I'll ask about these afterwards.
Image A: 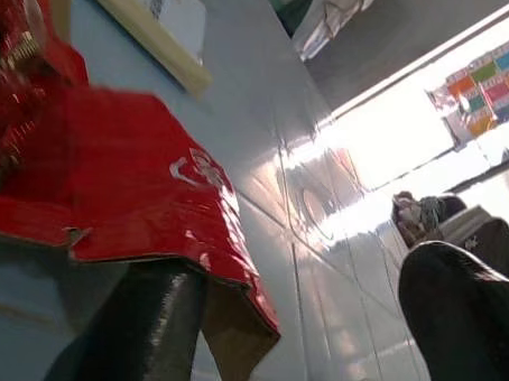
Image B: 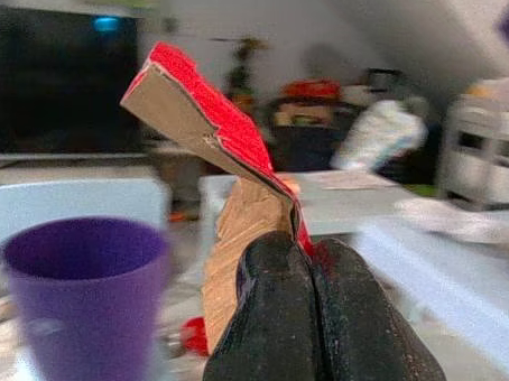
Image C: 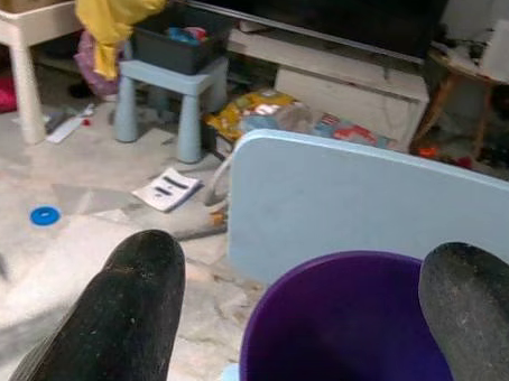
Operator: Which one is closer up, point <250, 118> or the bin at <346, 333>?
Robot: The bin at <346, 333> sits closer.
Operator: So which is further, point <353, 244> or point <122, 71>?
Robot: Point <122, 71>, it's more distant.
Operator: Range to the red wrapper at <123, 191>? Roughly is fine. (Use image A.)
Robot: Looks like 12 cm.
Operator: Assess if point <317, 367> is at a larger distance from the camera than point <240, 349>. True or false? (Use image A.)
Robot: true
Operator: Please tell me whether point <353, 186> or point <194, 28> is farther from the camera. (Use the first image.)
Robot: I'd go with point <353, 186>.
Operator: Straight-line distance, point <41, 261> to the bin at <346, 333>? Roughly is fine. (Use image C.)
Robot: About 91 cm, straight-line.
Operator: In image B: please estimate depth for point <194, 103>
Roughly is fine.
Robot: Its depth is about 10 cm.
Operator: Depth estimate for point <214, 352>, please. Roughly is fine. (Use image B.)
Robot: 6 cm or so.
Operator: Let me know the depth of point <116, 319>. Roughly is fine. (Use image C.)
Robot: About 7 cm from the camera.
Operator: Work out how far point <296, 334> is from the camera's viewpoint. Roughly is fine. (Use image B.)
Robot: It's roughly 6 cm from the lens.
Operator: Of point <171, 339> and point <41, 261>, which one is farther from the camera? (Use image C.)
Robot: Point <41, 261>, by depth.
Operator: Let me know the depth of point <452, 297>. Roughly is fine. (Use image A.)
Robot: 8 cm, roughly.
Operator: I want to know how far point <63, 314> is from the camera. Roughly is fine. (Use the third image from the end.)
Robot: 12 cm, roughly.
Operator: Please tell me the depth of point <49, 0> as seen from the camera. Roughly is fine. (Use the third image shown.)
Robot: Point <49, 0> sits about 142 cm away.
